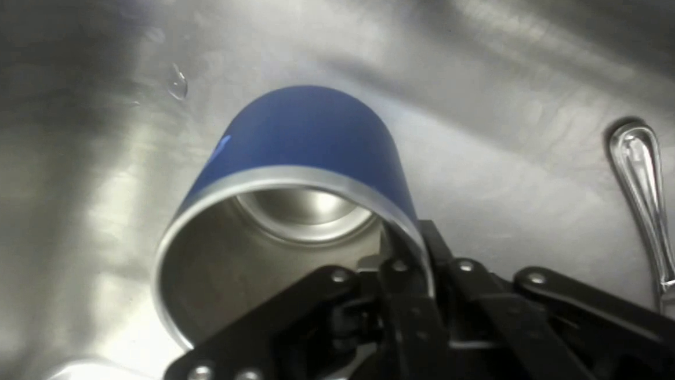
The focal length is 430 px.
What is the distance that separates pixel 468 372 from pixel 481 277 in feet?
0.136

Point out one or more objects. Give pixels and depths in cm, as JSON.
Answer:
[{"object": "metal utensil handle", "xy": [640, 160], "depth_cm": 23.9}, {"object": "sink floor", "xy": [515, 177], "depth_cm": 25.5}, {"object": "blue cup", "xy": [312, 129], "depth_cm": 14.6}]

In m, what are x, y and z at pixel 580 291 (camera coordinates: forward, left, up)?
(0.115, -0.065, -0.027)

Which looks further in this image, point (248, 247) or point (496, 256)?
point (496, 256)

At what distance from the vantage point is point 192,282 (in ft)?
0.541

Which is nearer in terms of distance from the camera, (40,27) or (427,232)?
(427,232)

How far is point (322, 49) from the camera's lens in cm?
23.9

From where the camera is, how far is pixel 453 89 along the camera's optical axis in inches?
9.41

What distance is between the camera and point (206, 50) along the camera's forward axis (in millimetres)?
247

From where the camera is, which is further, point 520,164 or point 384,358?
point 520,164

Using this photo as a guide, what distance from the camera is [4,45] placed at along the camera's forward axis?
0.244 meters

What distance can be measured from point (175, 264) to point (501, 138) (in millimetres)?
188

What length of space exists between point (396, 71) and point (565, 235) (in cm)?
14.6

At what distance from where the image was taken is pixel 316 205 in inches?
8.58

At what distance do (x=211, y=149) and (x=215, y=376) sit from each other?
0.678 feet

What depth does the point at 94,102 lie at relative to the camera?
265 mm

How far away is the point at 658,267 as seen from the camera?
0.262m

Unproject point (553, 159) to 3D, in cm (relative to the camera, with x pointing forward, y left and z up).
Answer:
(24.7, -12.5, 1.7)
